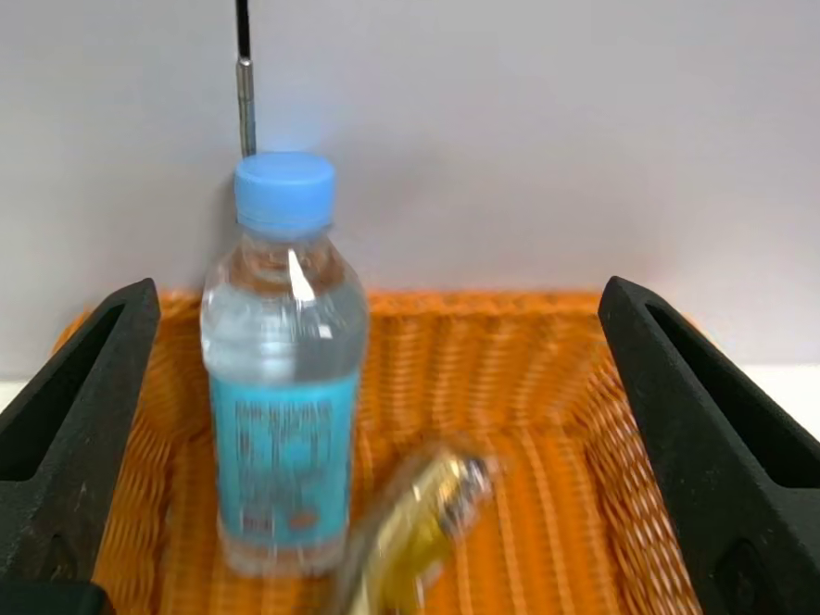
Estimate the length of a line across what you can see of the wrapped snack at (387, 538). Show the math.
Physical size ≈ 4.3 cm
Edges: (359, 522), (440, 568)
Size in pixels = √((440 - 359)² + (568 - 522)²) = 93 px
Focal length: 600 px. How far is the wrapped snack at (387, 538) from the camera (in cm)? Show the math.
Distance from the camera = focal length × physical size / size in pixels = 600 × 4.3 / 93 = 27.7 cm
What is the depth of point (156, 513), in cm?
29.5
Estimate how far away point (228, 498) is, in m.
0.246
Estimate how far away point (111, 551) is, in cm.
24.9
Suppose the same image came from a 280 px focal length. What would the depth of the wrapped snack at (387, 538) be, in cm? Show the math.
Distance from the camera = focal length × physical size / size in pixels = 280 × 4.3 / 93 = 12.9 cm
